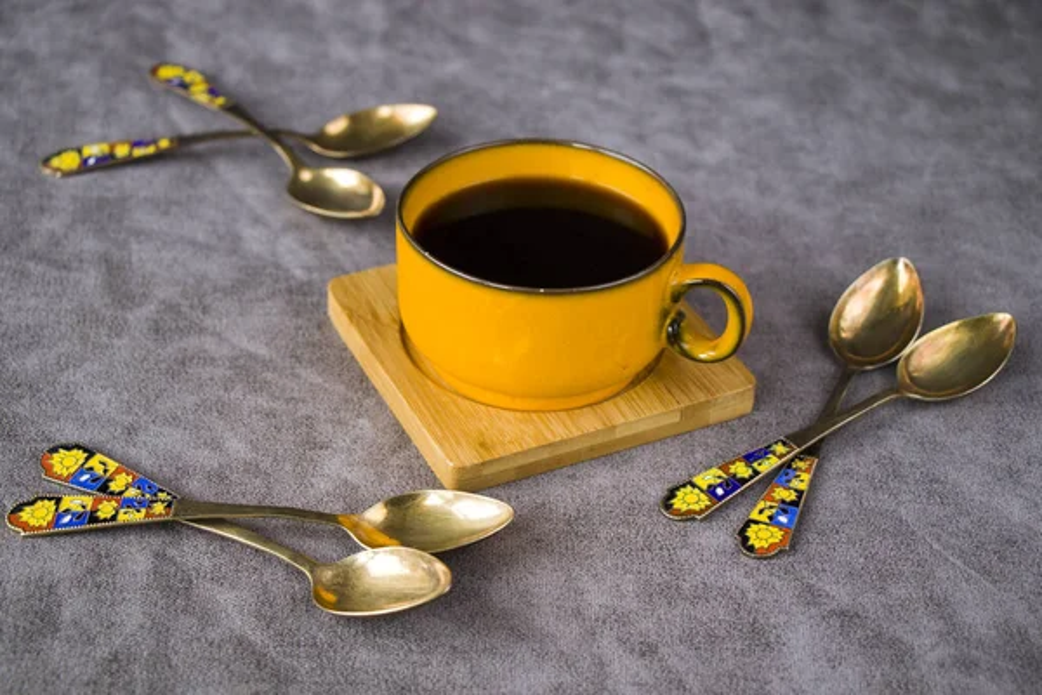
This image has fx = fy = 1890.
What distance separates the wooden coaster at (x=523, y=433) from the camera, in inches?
20.9 in
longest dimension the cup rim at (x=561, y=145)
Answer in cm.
8.1 cm
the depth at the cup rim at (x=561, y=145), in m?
0.564 m
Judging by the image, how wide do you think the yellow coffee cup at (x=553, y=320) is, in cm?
9.8 cm
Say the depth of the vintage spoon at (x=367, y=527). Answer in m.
0.508 m
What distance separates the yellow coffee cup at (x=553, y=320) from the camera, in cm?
51.1 cm
